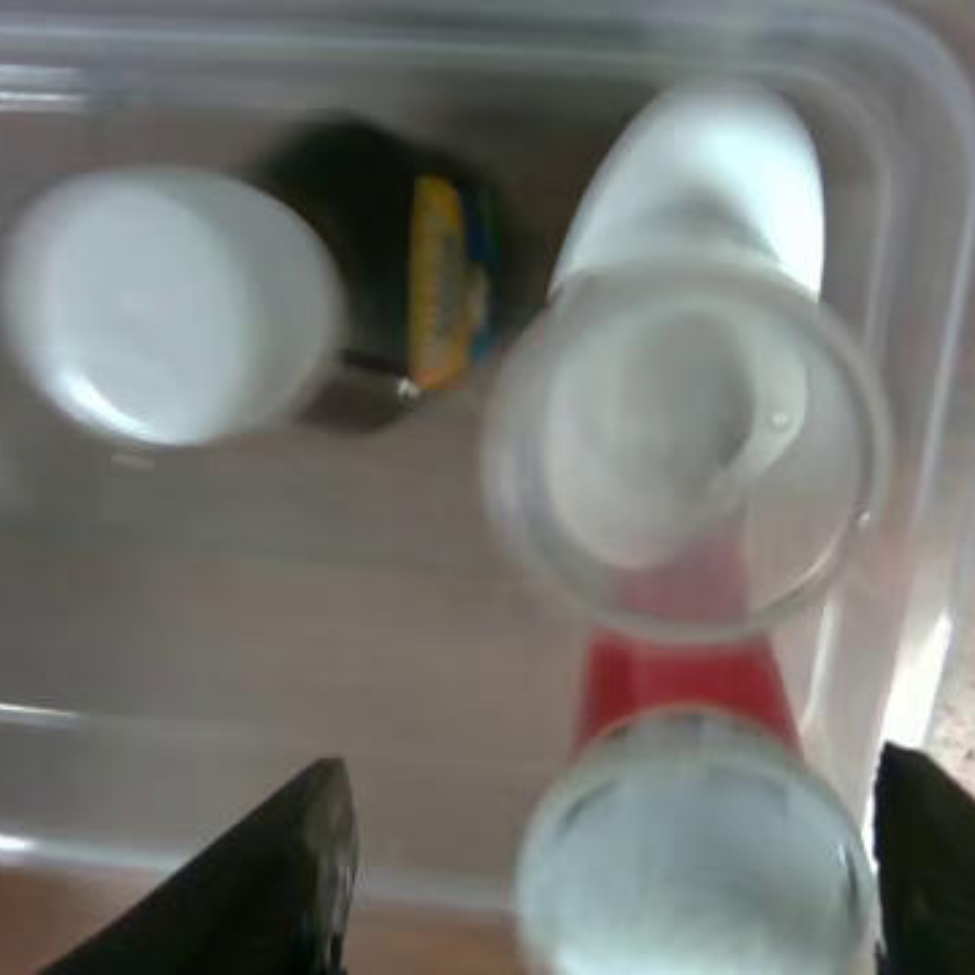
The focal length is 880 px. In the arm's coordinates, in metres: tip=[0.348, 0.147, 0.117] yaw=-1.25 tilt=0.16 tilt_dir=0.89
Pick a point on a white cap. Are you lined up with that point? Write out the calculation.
White cap: pixel (174, 307)
Where the gripper would land: (578, 807)
Offset right in the image ~ -0.044 m
Offset up in the image ~ 0.052 m
Image right, in the arm's axes = (cos(yaw), sin(yaw)) = (cos(-1.25), sin(-1.25)) = (0.315, -0.949)
Image up, in the arm's axes = (-sin(yaw), cos(yaw)) = (0.949, 0.315)
Move = offset right * image right + offset up * image up = -0.044 * (0.315, -0.949) + 0.052 * (0.949, 0.315) = (0.035, 0.058) m
Target = tip + move = (0.348, 0.147) + (0.035, 0.058) = (0.383, 0.205) m
Length of the move = sqrt(0.035**2 + 0.058**2) = 0.068 m
Lined up (within 0.02 m)? 0.068 >= 0.02, so no
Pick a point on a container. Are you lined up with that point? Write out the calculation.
Container: pixel (36, 678)
Where the gripper would land: (578, 807)
Offset right in the image ~ -0.173 m
Offset up in the image ~ -0.069 m (measured parallel to the ground, though from here the point appears above the landing spot)
Image right, in the arm's axes = (cos(yaw), sin(yaw)) = (cos(-1.25), sin(-1.25)) = (0.315, -0.949)
Image up, in the arm's axes = (-sin(yaw), cos(yaw)) = (0.949, 0.315)
Move = offset right * image right + offset up * image up = -0.173 * (0.315, -0.949) + (-0.069) * (0.949, 0.315) = (-0.120, 0.142) m
Target = tip + move = (0.348, 0.147) + (-0.120, 0.142) = (0.228, 0.289) m
Length of the move = sqrt((-0.120)**2 + 0.142**2) = 0.186 m
Lined up (within 0.02 m)? 0.186 >= 0.02, so no
